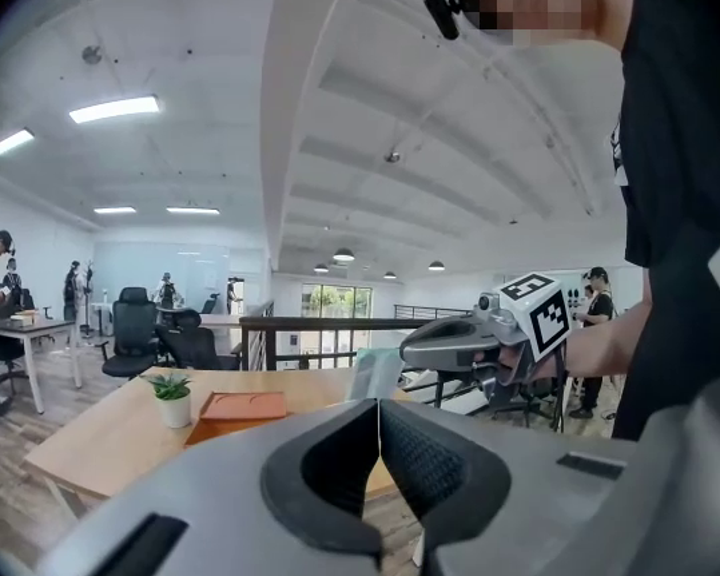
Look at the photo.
- camera to the spot at x=326, y=269 distance pls
[m] Round it.
- 6.9m
- The spot at x=553, y=281 is how far from the spot at x=202, y=231 (m)? Round it.
- 6.5m
- I want to know how far the spot at x=202, y=231 is from the camera. [m] Round it.
- 4.7m
